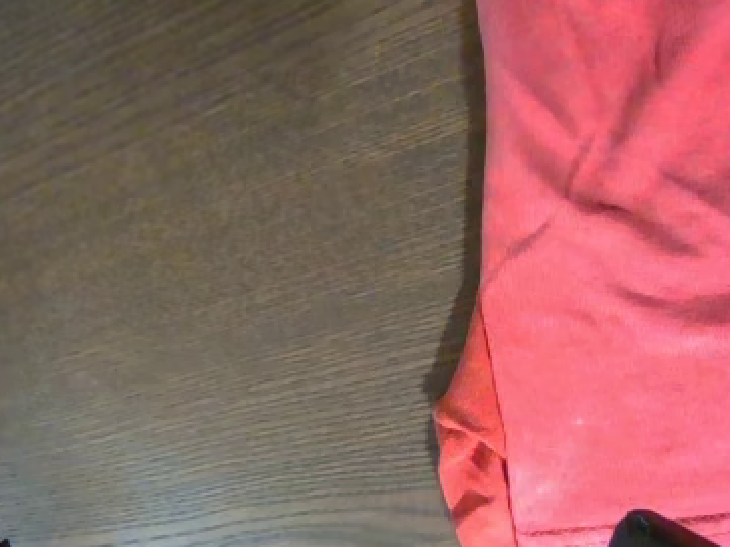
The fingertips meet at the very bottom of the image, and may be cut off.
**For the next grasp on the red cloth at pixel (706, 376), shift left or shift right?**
Right.

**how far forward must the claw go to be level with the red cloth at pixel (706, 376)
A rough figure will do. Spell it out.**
Nine centimetres.

